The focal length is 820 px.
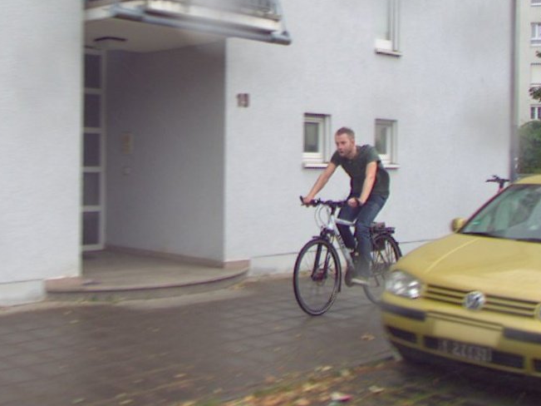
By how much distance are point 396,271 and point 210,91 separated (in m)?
4.34

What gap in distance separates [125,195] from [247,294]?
2.90 metres

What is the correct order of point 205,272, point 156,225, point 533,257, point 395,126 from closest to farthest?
point 533,257 < point 205,272 < point 156,225 < point 395,126

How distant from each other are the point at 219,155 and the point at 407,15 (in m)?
4.32

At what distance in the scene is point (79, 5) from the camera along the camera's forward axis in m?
7.85

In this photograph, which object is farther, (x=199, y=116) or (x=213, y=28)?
(x=199, y=116)

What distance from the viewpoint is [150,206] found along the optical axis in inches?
413

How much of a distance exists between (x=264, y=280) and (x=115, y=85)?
11.0 feet

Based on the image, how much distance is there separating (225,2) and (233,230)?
8.93 feet

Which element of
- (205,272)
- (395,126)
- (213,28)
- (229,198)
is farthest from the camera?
(395,126)

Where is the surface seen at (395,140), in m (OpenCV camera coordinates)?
(1.75, -0.88, 12.44)

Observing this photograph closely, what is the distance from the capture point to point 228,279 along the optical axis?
9.18 m

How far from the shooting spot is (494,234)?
21.0ft

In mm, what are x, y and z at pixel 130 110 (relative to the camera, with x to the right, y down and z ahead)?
(-1838, -1171, 10708)

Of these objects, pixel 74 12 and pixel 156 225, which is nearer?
pixel 74 12

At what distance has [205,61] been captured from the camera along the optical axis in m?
9.80

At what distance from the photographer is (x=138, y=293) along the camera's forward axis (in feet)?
26.6

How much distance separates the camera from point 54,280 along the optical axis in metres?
7.74

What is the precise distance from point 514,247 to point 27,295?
4215mm

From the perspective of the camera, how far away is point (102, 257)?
9810mm

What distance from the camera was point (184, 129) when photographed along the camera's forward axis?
10076 mm

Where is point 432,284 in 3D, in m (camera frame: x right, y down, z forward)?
(1.04, 0.52, 5.79)

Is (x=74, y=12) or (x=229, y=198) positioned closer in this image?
(x=74, y=12)
